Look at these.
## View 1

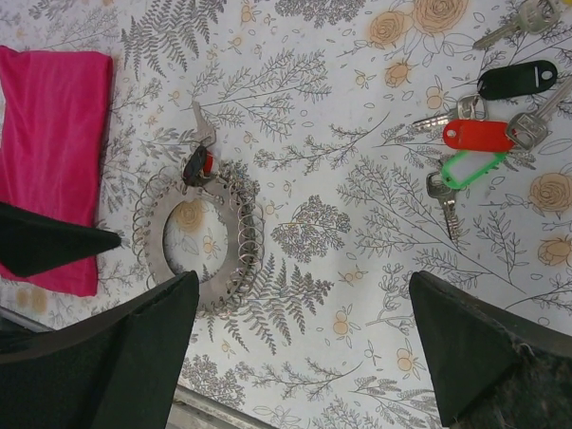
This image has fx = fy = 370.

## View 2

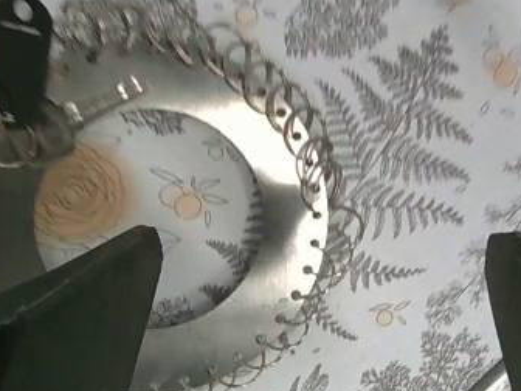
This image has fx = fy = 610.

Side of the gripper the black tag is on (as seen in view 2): left
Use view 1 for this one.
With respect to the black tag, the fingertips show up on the left side of the frame.
